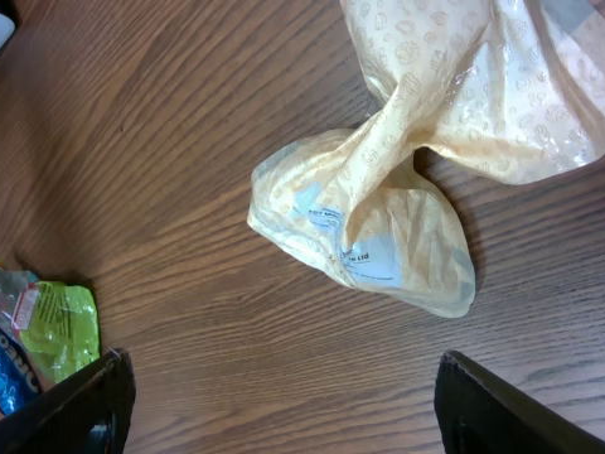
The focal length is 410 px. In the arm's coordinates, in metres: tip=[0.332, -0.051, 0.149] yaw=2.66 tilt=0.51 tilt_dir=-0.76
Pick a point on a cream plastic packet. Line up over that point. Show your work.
Cream plastic packet: at (514, 86)
Going straight down, the gripper lands at: (394, 242)
Error right in the picture ≈ 0.038 m
Error up in the picture ≈ 0.067 m
Picture right, in the arm's axes = (cos(yaw), sin(yaw)) = (cos(2.66), sin(2.66)) = (-0.886, 0.463)
Picture up, in the arm's axes = (-sin(yaw), cos(yaw)) = (-0.463, -0.886)
Move = error right · picture right + error up · picture up = 0.038 · (-0.886, 0.463) + 0.067 · (-0.463, -0.886) = (-0.065, -0.042) m
Target = tip + move = (0.332, -0.051) + (-0.065, -0.042) = (0.267, -0.093) m
Length of the move = √((-0.065)² + (-0.042)²) = 0.077 m
Already lined up (within 0.02 m)? 0.077 ≥ 0.02, so no
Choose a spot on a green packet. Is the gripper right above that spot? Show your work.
Green packet: at (54, 320)
Going straight down, the gripper lands at: (394, 242)
Error right in the picture ≈ -0.340 m
Error up in the picture ≈ -0.154 m
Picture right, in the arm's axes = (cos(yaw), sin(yaw)) = (cos(2.66), sin(2.66)) = (-0.886, 0.463)
Picture up, in the arm's axes = (-sin(yaw), cos(yaw)) = (-0.463, -0.886)
Move = error right · picture right + error up · picture up = -0.340 · (-0.886, 0.463) + (-0.154) · (-0.463, -0.886) = (0.373, -0.021) m
Target = tip + move = (0.332, -0.051) + (0.373, -0.021) = (0.705, -0.072) m
Length of the move = √(0.373² + (-0.021)²) = 0.374 m
Lined up (within 0.02 m)? 0.374 ≥ 0.02, so no
